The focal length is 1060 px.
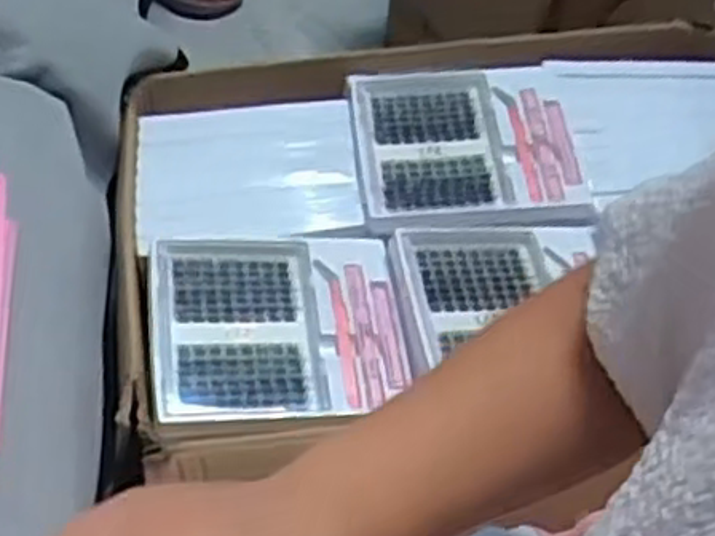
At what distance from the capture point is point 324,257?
0.803 metres

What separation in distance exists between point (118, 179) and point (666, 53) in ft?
1.573

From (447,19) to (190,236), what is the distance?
0.527 m

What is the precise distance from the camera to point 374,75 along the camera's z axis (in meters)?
0.888

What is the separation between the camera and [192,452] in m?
0.685

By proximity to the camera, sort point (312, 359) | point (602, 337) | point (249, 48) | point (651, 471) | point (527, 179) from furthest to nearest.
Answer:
point (249, 48), point (527, 179), point (312, 359), point (602, 337), point (651, 471)

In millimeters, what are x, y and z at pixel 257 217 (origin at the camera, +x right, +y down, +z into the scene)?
(-76, -38, 819)

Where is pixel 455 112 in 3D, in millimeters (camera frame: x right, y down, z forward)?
(81, -129, 880)

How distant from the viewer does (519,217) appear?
2.683 feet

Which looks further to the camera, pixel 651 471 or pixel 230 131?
pixel 230 131

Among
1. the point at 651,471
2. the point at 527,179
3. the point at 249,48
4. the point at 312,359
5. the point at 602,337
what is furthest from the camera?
the point at 249,48

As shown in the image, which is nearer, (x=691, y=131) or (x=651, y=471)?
(x=651, y=471)

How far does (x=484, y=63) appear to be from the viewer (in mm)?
898

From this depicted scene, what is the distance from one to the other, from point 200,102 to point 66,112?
0.139 metres

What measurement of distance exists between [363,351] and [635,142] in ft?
0.996

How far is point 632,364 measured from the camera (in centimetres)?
41.3

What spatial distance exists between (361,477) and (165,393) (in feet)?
1.122

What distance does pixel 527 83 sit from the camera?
892mm

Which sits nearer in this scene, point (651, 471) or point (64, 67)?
point (651, 471)

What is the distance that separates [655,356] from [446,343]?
0.352m

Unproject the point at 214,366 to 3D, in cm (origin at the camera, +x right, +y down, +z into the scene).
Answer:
(-9.7, 6.7, 73.1)

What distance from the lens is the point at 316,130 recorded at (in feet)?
2.892

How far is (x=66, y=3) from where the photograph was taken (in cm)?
79.9
